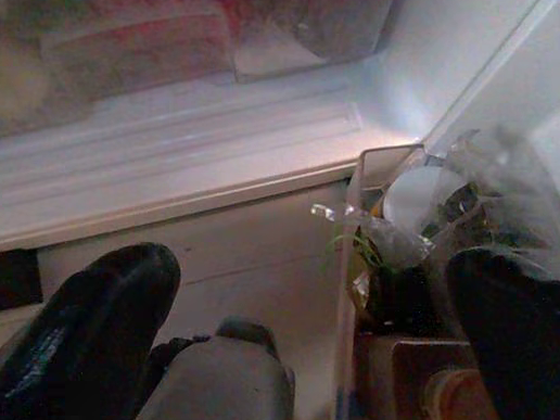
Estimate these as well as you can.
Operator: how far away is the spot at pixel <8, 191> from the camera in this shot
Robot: 48.4 centimetres
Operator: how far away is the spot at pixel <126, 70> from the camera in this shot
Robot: 48.0 centimetres
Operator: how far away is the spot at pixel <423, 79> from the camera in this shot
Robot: 44.7 centimetres
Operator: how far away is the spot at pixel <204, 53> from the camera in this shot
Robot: 48.0 centimetres
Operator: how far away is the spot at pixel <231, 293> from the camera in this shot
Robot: 53.5 centimetres
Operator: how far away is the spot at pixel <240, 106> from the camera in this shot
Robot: 49.6 centimetres
